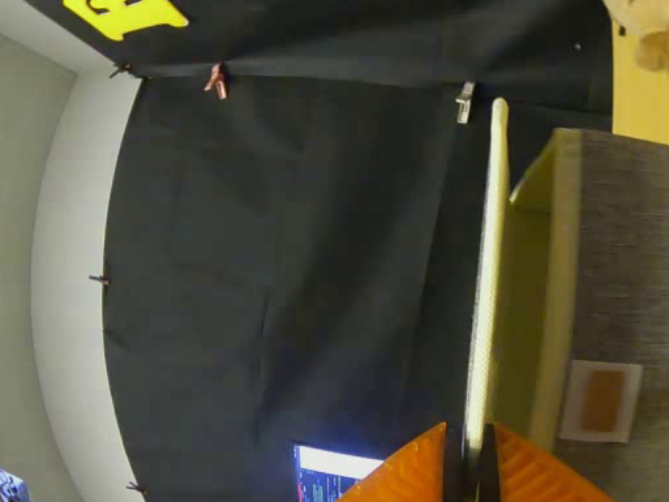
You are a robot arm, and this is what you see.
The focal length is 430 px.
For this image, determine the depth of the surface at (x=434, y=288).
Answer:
Around 39.2 inches.
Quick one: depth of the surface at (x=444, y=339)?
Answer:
Around 38.8 inches.
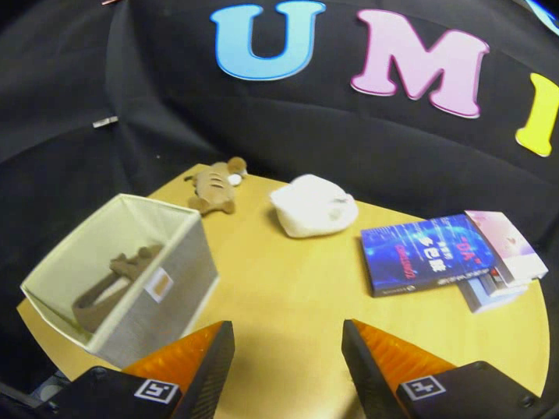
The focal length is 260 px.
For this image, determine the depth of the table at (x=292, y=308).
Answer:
Around 16.2 inches.
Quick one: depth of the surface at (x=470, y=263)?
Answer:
Around 14.9 inches.
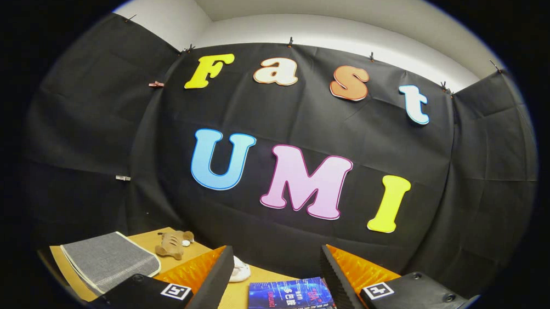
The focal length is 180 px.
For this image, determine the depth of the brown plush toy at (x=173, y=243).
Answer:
Around 23.1 inches.
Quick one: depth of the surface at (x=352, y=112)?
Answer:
Around 30.9 inches.
